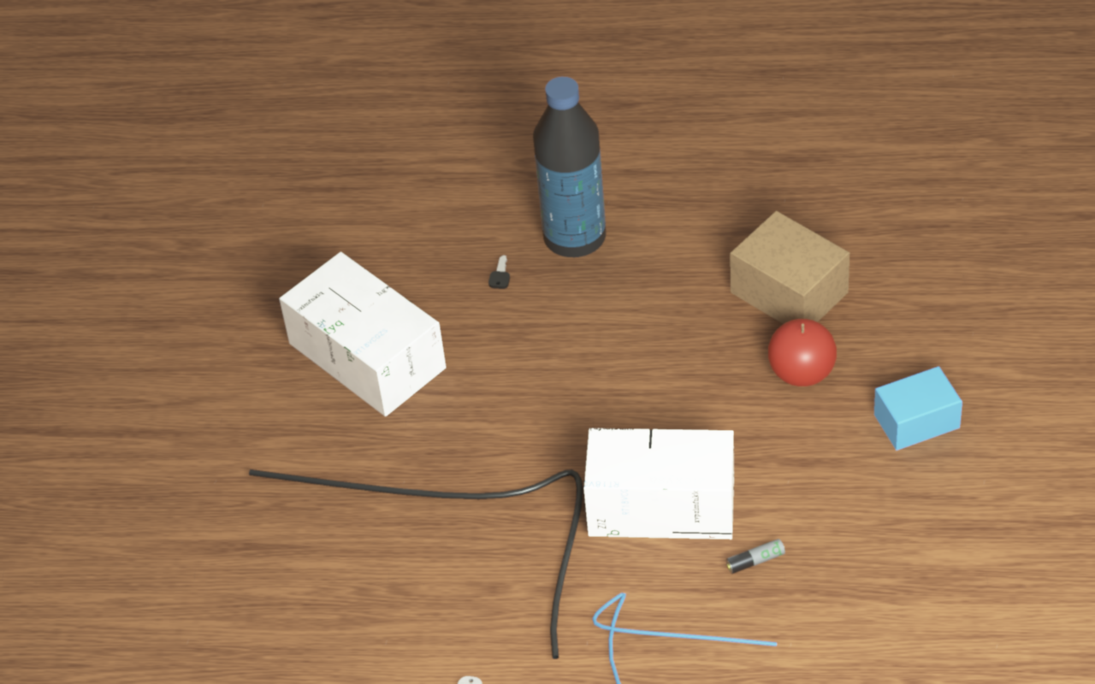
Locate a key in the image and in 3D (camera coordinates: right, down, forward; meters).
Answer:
[500,275], at (-0.045, -0.063, 2.375)

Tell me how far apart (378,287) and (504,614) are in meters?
0.349

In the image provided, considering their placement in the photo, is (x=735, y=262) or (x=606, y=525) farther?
(x=735, y=262)

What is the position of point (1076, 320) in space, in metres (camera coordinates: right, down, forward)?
(0.489, -0.020, 2.296)

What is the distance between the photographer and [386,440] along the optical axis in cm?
225.9

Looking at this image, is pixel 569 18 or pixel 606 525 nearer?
pixel 606 525

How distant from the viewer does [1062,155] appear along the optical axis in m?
2.433

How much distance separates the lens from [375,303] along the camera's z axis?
89.71 inches

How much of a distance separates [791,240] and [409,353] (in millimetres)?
371

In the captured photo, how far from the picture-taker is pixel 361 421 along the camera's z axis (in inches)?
89.59

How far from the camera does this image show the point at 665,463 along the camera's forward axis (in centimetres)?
213.1

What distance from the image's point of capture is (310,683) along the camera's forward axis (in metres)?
2.094

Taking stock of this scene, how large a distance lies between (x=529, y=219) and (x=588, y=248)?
77 mm

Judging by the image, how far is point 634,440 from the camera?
84.62 inches

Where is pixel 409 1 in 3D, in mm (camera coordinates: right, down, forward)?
(-147, -363, 2644)

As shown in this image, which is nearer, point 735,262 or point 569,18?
point 735,262

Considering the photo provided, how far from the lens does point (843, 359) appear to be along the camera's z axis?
7.494 feet

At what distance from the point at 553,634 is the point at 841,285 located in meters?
0.456
